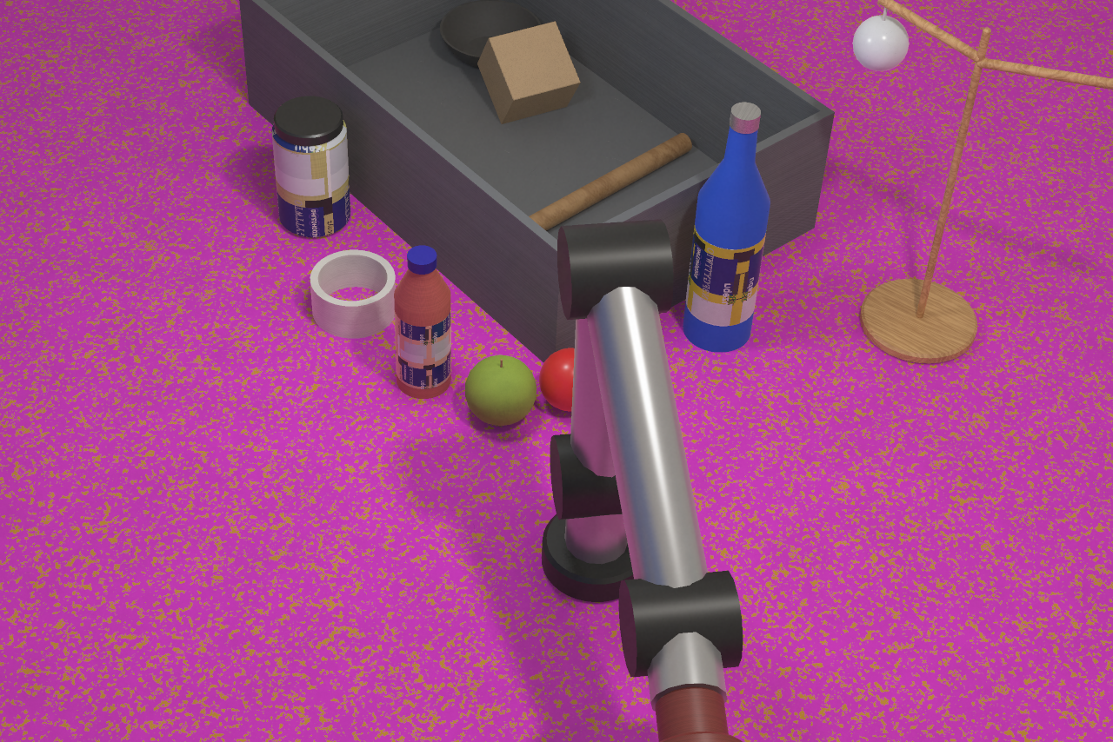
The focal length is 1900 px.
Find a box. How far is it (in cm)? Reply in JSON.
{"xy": [528, 72], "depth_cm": 231.1}
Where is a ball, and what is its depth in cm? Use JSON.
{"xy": [880, 43], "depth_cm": 191.8}
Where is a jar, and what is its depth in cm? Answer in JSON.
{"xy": [311, 166], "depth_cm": 212.0}
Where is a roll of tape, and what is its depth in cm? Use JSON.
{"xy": [353, 312], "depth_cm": 205.7}
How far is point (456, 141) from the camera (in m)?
2.33
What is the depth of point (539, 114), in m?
2.38
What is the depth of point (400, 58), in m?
2.45
